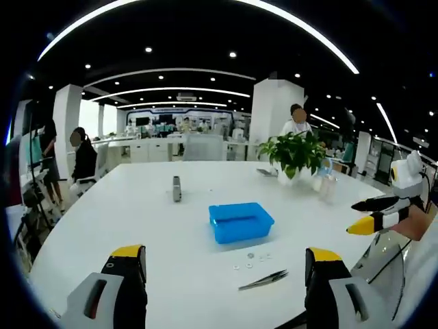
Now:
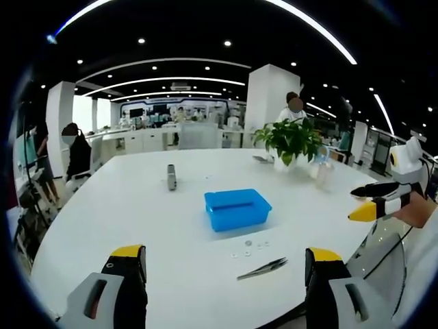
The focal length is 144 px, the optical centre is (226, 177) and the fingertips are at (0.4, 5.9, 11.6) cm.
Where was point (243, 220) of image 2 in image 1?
[246, 233]
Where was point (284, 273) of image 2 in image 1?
[284, 284]
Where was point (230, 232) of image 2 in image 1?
[233, 244]
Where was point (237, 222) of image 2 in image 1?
[240, 235]
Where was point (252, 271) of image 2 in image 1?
[253, 282]
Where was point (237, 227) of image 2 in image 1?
[240, 239]
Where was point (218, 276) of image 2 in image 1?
[220, 286]
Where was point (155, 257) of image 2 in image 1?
[157, 265]
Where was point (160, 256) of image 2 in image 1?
[163, 264]
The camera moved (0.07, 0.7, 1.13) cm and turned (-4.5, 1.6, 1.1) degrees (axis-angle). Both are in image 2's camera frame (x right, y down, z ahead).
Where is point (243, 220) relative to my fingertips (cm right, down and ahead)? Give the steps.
In image 1: (246, 233)
Lens distortion: small
With the camera's turn undone = (246, 233) rotated by (4.5, -1.6, -1.1) degrees = (242, 220)
Shift in x = 242 - 243 = -1 px, too small to triangulate
Estimated depth ≈ 36.6 cm
Right of the camera ≈ 4.5 cm
Down from the camera ≈ 11.3 cm
From the fingertips = (right, down, depth) - fingertips = (4.5, 11.3, 36.6) - (0.4, 5.9, 11.6) = (4.1, 5.4, 25.0) cm
Between the fingers? no
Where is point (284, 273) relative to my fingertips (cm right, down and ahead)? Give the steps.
In image 1: (284, 284)
Lens distortion: too large to triangulate
Estimated depth ≈ 24.0 cm
Right of the camera ≈ 12.3 cm
Down from the camera ≈ 20.6 cm
From the fingertips = (right, down, depth) - fingertips = (12.3, 20.6, 24.0) - (0.4, 5.9, 11.6) = (11.9, 14.7, 12.4) cm
Between the fingers? no
